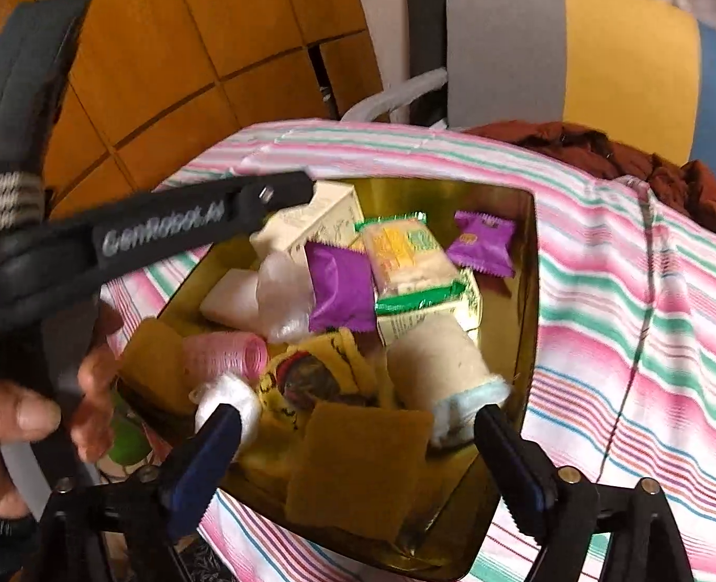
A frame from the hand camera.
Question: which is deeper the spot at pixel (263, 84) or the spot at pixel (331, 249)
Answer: The spot at pixel (263, 84).

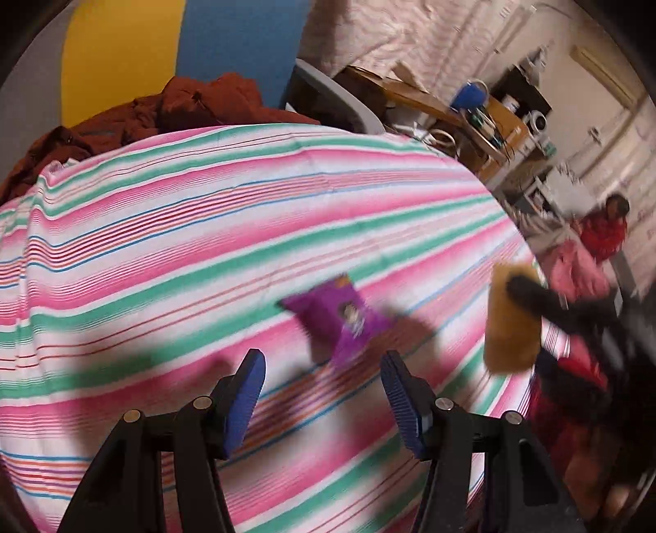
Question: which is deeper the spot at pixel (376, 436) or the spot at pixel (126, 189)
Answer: The spot at pixel (126, 189).

